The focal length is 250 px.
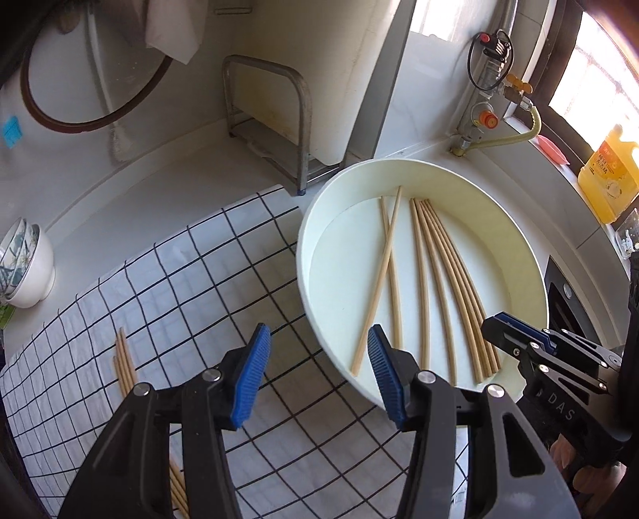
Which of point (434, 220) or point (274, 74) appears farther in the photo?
point (434, 220)

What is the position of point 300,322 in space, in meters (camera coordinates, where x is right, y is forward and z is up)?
(-0.018, 0.238, -0.055)

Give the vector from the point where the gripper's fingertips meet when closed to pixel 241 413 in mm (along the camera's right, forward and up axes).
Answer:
(-25, -65, -12)

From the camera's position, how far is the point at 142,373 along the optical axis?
0.191 metres

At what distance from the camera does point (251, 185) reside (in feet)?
1.084

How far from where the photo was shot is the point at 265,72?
0.222m

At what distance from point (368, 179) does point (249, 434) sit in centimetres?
29.9

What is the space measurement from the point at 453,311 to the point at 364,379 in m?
0.123

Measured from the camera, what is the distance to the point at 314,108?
21.4 cm

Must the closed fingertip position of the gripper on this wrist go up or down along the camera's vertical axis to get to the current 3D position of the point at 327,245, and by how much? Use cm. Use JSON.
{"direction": "up", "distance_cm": 5.8}

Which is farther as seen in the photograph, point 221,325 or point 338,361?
point 221,325

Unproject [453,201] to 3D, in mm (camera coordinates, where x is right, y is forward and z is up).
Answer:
(186, 292, 91)

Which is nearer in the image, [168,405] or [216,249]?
[168,405]

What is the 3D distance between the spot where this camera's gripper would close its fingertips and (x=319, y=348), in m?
0.106

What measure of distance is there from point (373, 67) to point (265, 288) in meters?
0.248

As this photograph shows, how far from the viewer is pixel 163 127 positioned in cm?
29.2

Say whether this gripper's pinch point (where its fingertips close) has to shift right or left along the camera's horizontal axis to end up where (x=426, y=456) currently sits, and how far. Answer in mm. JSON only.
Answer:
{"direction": "right", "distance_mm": 26}

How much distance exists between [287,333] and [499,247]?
0.295 meters

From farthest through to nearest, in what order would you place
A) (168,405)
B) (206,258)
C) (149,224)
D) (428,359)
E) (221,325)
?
(149,224) > (206,258) > (221,325) > (428,359) > (168,405)

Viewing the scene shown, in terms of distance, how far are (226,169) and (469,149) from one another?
50.4cm

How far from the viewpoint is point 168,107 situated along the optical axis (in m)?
0.270

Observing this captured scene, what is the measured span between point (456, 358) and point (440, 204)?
206 millimetres

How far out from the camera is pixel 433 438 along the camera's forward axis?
0.046m

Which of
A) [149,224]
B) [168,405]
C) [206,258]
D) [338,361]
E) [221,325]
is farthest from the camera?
[149,224]

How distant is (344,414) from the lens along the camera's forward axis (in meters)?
0.198

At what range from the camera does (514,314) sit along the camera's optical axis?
0.772 ft

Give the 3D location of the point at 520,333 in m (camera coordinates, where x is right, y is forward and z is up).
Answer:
(0.141, 0.123, -0.046)
